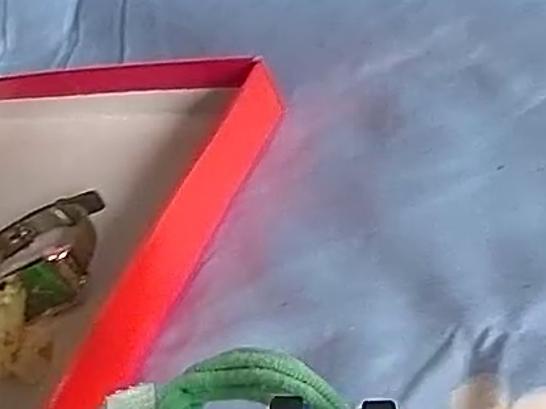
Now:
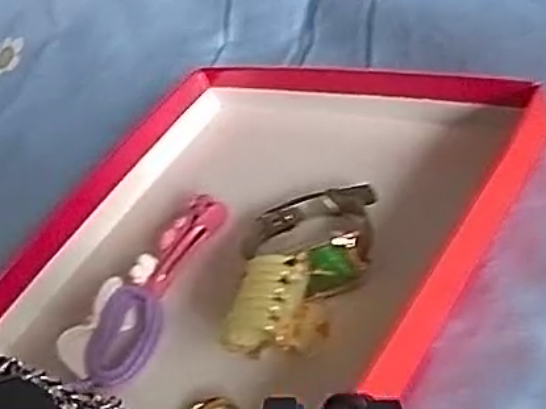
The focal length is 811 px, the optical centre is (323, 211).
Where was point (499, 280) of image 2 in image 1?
[214, 282]
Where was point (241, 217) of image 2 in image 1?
out of view
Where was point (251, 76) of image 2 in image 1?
[3, 87]
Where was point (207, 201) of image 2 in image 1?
out of view
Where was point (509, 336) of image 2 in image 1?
[216, 345]
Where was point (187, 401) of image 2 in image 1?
out of view
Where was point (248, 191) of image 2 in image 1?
out of view
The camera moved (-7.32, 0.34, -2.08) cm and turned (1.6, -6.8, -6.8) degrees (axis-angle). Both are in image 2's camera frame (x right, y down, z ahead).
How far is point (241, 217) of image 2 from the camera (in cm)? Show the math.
Match in image 1: out of view, so can't triangulate
Estimated depth ≈ 38.2 cm
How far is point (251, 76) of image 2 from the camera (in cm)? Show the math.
Match in image 1: (3, 87)
Lens distortion: too large to triangulate
Estimated depth ≈ 43.3 cm
